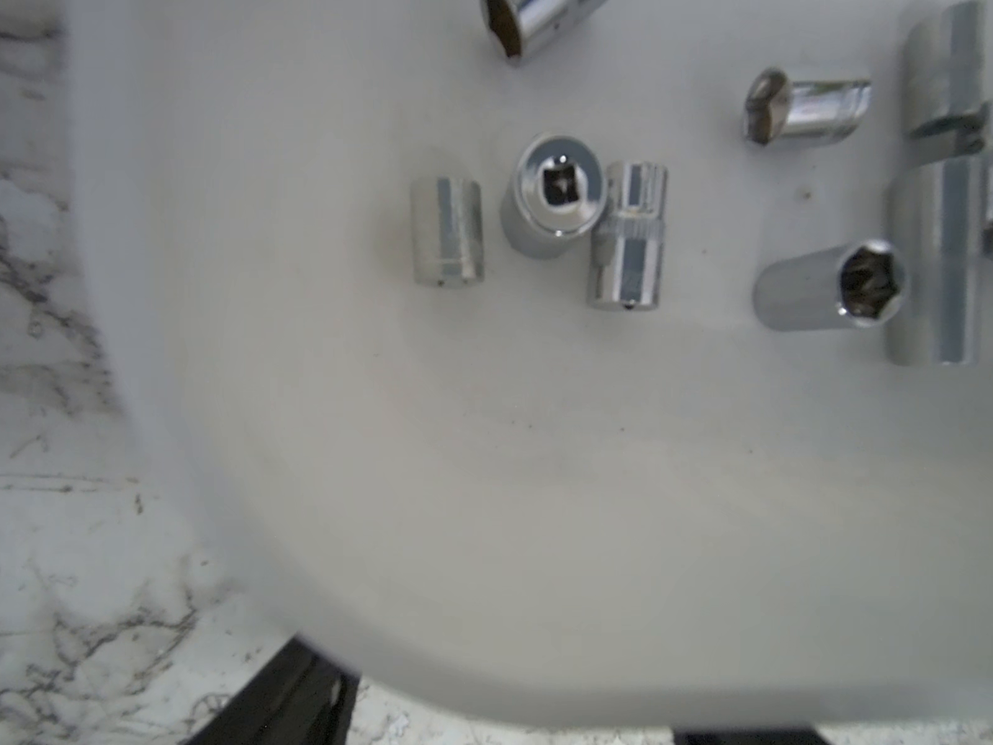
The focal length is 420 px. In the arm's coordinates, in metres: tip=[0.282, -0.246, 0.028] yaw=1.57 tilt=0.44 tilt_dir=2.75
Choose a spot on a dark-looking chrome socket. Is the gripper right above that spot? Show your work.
Dark-looking chrome socket: at (628, 234)
Going straight down, the gripper lands at: (497, 580)
Gap right in the image ≈ 0.028 m
Gap up in the image ≈ 0.080 m
Image right, in the arm's axes = (cos(yaw), sin(yaw)) = (cos(1.57), sin(1.57)) = (0.001, 1.000)
Image up, in the arm's axes = (-sin(yaw), cos(yaw)) = (-1.000, 0.001)
Move = gap right × image right + gap up × image up = 0.028 × (0.001, 1.000) + 0.080 × (-1.000, 0.001) = (-0.080, 0.028) m
Target = tip + move = (0.282, -0.246) + (-0.080, 0.028) = (0.202, -0.218) m
Length of the move = √((-0.080)² + 0.028²) = 0.085 m
Lined up (within 0.02 m)? 0.085 ≥ 0.02, so no
